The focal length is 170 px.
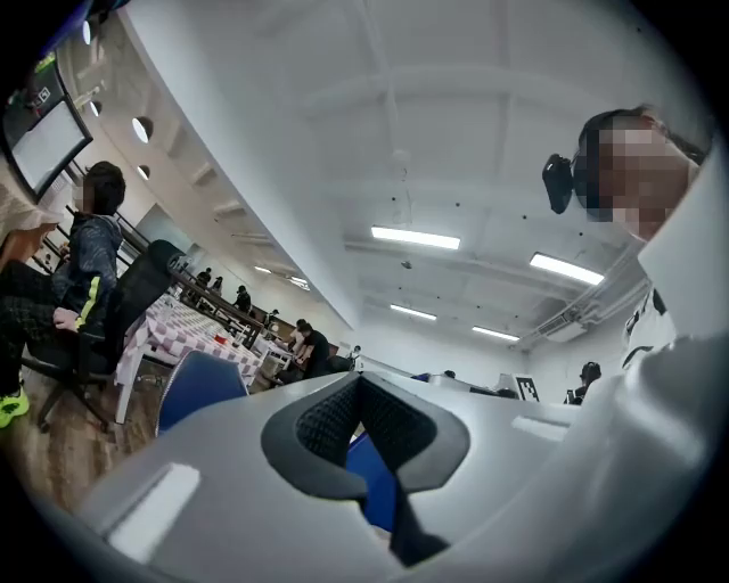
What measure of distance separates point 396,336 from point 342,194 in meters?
4.250

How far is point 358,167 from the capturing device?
2.435 meters

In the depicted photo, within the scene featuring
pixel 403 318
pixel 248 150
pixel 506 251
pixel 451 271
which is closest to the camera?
pixel 248 150

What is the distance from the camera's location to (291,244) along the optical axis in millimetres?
2616

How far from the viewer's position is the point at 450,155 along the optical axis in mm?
1764

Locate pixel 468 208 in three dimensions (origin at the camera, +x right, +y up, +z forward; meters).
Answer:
(1.686, 1.232, 2.251)

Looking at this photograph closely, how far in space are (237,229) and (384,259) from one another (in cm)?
513.1

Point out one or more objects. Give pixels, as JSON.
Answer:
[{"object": "chair", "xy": [196, 384]}]

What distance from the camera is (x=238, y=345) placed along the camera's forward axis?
1.284 m

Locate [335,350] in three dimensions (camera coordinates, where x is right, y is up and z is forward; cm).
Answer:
(-73.9, -193.2, 522.7)

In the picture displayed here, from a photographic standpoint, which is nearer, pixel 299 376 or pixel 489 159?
pixel 489 159

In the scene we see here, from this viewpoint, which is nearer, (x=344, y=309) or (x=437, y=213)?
(x=437, y=213)

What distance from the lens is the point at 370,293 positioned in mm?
5372

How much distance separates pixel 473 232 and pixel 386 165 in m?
1.781

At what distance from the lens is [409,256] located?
11.241 ft

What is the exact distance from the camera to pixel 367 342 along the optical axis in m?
5.262

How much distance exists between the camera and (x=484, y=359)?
443.2cm

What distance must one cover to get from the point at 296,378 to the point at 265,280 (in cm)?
460.5
